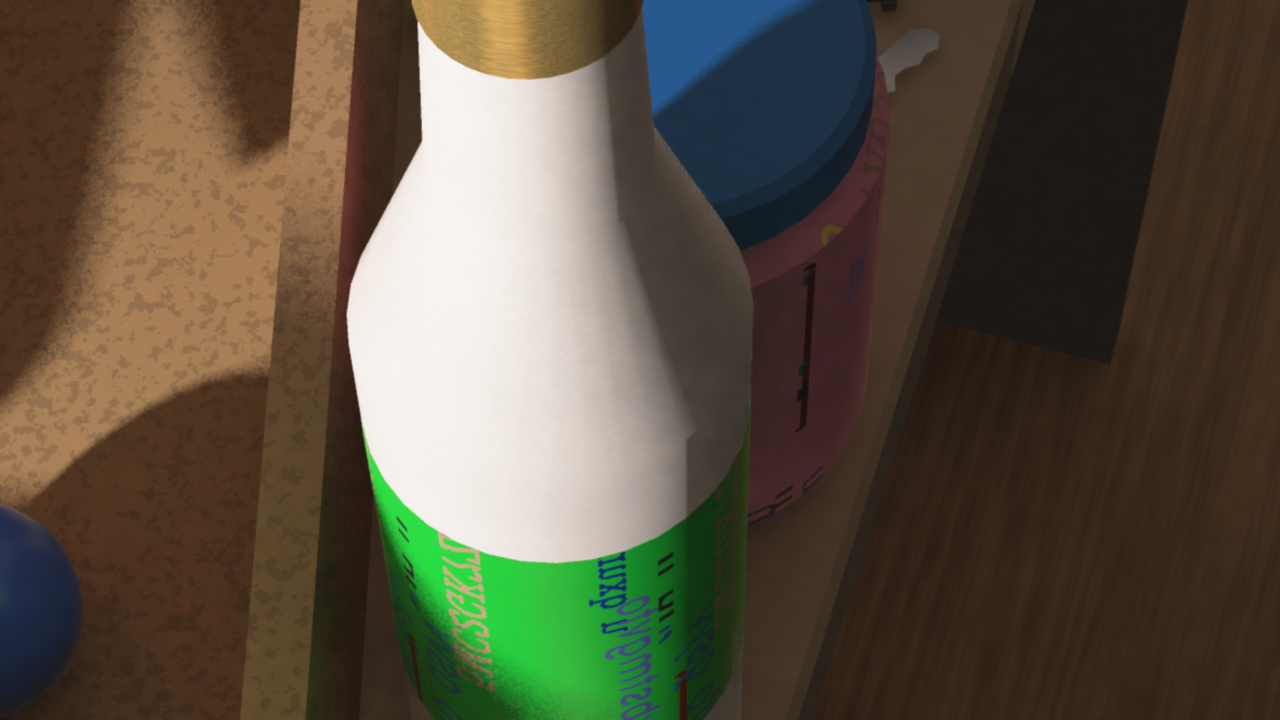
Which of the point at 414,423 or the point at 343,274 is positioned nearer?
the point at 414,423

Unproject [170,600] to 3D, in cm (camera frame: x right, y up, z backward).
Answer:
(-8.8, -4.5, -60.4)

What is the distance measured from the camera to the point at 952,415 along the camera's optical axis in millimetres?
1611

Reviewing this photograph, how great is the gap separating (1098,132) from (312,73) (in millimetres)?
933

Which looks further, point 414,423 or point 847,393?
point 847,393

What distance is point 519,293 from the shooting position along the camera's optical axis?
439mm

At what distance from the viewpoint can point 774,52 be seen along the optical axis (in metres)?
0.54

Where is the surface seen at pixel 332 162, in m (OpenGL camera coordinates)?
(-0.054, 0.035, -0.568)

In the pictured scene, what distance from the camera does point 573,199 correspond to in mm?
427

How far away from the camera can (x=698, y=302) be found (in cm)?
45.6

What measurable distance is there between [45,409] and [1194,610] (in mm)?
1007

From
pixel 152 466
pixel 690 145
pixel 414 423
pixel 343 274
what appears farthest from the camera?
pixel 152 466

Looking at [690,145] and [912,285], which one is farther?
[912,285]

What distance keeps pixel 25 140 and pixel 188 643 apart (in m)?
0.12

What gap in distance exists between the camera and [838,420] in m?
0.60

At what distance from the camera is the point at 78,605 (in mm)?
579

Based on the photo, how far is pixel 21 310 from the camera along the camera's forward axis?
2.095 ft

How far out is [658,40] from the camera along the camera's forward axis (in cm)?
54.0

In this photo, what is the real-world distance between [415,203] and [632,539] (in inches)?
2.59

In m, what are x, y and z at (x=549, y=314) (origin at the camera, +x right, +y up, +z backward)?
(-0.012, 0.006, -0.441)

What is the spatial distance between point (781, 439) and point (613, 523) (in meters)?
0.12

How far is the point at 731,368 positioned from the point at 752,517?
0.14 metres

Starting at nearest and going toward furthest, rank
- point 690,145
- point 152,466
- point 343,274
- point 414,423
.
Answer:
point 414,423 < point 690,145 < point 343,274 < point 152,466
